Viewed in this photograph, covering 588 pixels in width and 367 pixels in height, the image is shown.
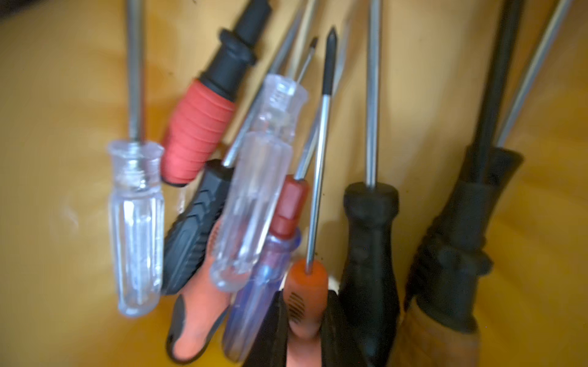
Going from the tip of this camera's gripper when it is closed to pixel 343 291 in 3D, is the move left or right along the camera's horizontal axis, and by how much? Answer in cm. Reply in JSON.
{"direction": "right", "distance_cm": 2.0}

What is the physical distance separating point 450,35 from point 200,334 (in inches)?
6.08

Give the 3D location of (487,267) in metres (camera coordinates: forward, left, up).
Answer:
(0.071, -0.066, -0.027)

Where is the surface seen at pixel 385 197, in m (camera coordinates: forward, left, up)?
(0.077, -0.033, -0.005)

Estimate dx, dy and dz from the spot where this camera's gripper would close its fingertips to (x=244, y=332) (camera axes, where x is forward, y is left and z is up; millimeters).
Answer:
(2, 25, -15)

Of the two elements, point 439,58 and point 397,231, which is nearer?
point 439,58

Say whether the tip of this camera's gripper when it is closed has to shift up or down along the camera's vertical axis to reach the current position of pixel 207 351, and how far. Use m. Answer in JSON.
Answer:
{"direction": "down", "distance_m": 0.028}

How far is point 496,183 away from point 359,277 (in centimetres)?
5.7

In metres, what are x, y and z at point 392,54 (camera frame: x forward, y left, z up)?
(0.080, -0.038, 0.047)

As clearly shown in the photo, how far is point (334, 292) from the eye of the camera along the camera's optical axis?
0.09 meters

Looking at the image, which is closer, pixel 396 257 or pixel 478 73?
pixel 478 73

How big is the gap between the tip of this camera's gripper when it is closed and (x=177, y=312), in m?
0.06

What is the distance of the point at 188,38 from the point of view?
8.6cm

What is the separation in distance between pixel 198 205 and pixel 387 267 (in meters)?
0.08

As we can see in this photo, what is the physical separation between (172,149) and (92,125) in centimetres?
2.8

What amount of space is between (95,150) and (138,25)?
1.86 inches

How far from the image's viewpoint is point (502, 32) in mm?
67

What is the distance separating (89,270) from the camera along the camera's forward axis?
0.10m

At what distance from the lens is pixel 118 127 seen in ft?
0.27

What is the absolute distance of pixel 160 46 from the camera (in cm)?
8.2

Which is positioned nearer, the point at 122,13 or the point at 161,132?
the point at 122,13

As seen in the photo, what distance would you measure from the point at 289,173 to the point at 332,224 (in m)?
0.03

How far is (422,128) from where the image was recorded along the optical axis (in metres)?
0.09

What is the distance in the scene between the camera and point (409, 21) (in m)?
0.08

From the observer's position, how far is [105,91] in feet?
0.25
